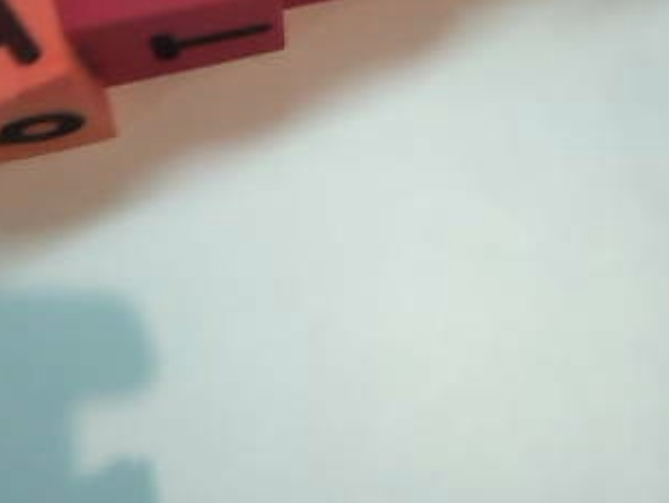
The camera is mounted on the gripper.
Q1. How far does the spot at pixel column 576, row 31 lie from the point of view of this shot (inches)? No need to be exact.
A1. 11

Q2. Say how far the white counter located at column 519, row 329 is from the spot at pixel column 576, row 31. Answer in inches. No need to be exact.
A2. 3

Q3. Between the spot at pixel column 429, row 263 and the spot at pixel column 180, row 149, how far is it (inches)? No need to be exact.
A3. 3

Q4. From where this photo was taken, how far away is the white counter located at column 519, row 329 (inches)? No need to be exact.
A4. 11

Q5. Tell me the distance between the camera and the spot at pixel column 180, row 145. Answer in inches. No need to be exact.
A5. 11

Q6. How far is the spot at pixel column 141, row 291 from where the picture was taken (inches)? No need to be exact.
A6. 11

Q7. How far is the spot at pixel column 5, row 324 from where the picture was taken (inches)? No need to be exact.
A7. 11

